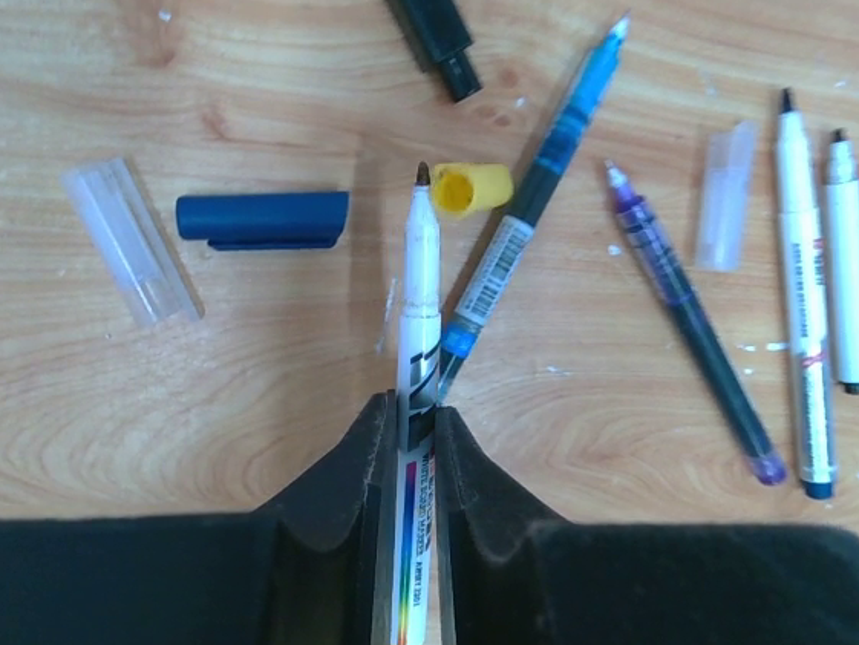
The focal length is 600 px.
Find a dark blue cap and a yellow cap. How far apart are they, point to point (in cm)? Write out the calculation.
Dark blue cap: pixel (303, 219), depth ≈ 14.9 cm
Yellow cap: pixel (466, 187), depth ≈ 14.4 cm
Gap across the image ≈ 4.1 cm
Depth gap = 14.9 - 14.4 = 0.5 cm
Straight-line distance = sqrt(gap across the image^2 + depth gap^2) = sqrt(4.1^2 + 0.5^2) = 4.1 cm
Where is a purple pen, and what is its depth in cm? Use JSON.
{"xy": [640, 225], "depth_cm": 17.0}
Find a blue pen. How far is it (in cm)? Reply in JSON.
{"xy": [499, 261], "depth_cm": 16.3}
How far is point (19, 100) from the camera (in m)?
0.14
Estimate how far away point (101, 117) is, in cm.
14.4
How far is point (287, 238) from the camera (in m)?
0.15
